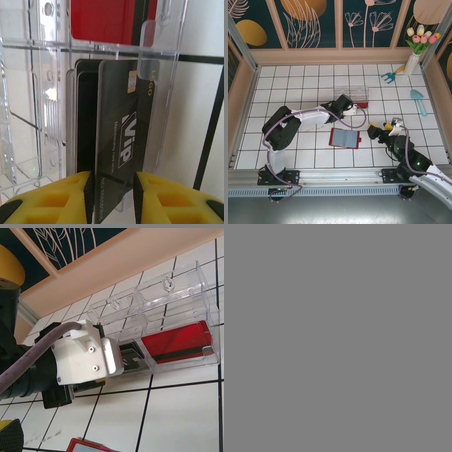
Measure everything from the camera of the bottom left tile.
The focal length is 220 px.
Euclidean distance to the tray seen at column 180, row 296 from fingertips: 39 cm
